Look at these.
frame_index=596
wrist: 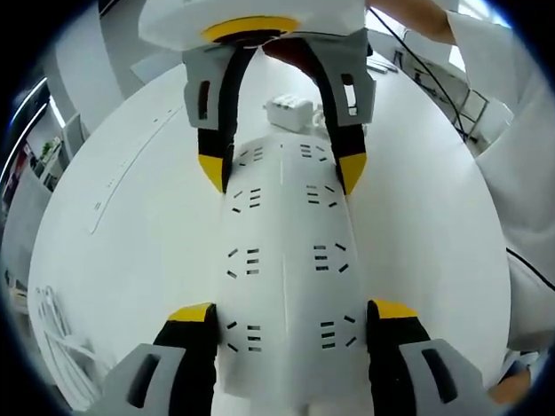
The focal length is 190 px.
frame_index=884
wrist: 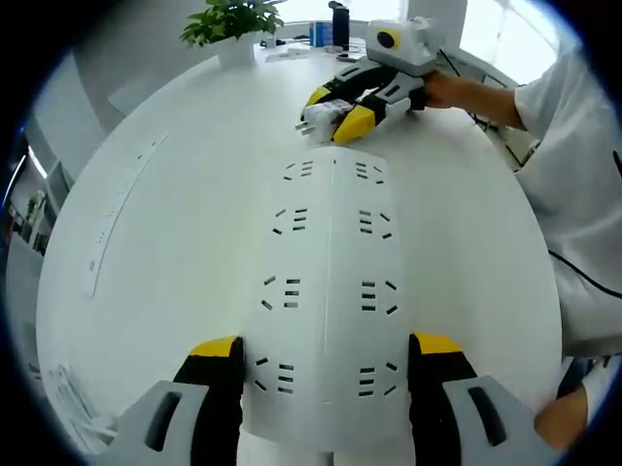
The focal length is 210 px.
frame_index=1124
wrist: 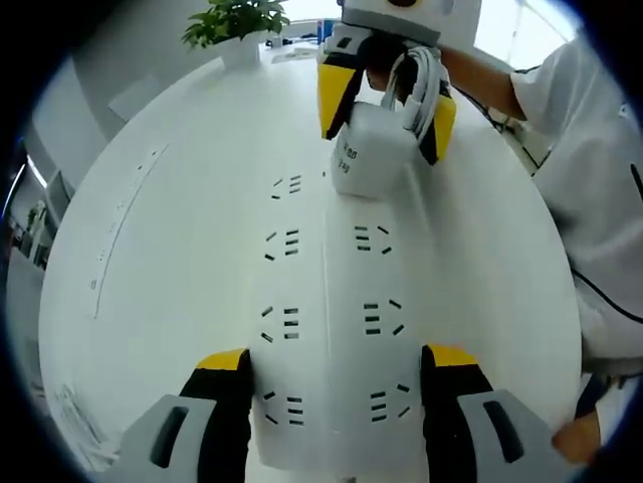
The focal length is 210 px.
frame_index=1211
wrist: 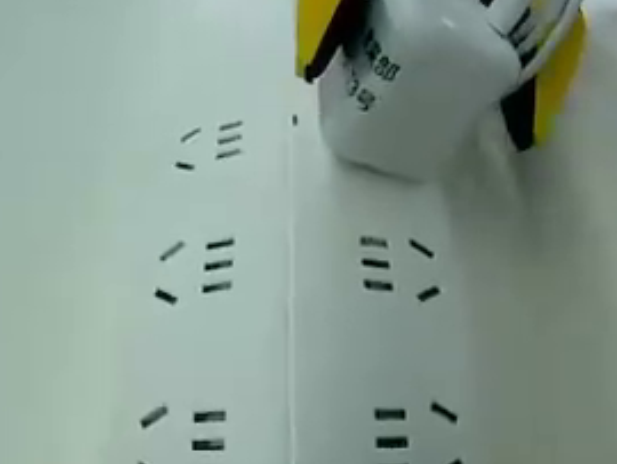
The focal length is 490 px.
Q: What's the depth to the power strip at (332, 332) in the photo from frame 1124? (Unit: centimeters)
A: Roughly 9.7 cm from the viewpoint.
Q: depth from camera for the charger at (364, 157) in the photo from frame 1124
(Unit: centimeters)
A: The depth is 10.2 cm.
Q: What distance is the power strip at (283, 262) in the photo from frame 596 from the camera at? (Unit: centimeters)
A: About 10.2 cm.
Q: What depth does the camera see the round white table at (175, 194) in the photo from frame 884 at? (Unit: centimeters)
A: It's 18.1 cm away.
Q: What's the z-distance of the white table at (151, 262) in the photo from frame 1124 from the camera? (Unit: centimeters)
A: About 14.9 cm from the camera.
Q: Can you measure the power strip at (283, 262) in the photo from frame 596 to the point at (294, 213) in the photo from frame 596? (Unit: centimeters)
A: My estimate is 3.2 cm.
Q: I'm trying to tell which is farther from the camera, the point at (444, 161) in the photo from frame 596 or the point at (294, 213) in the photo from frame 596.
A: The point at (444, 161) in the photo from frame 596 is more distant.
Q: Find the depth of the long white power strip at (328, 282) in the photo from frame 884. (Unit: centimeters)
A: Somewhere near 10.6 cm.
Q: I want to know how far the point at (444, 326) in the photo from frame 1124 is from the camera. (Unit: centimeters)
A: 12.3 cm or so.
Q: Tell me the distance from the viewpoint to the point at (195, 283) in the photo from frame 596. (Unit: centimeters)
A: It's about 13.0 cm away.
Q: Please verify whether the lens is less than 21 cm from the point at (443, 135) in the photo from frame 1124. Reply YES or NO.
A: YES
